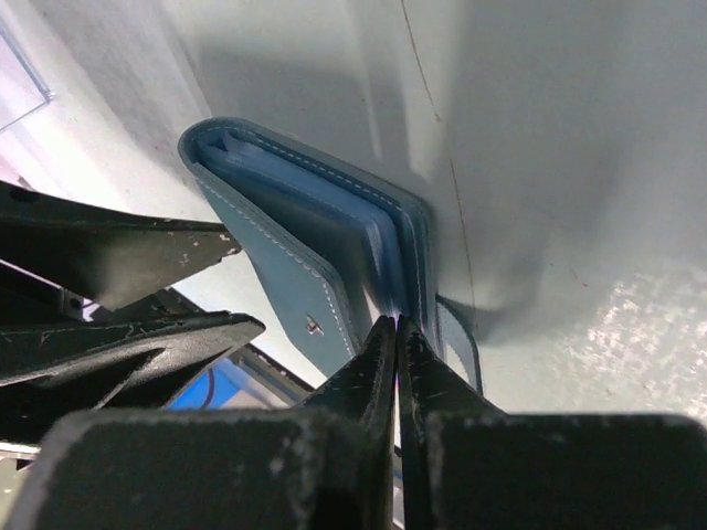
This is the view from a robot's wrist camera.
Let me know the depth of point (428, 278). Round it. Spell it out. Thirteen centimetres.
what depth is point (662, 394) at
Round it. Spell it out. Ten centimetres.
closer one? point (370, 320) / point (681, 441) Point (681, 441).
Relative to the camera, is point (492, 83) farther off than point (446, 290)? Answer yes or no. No.
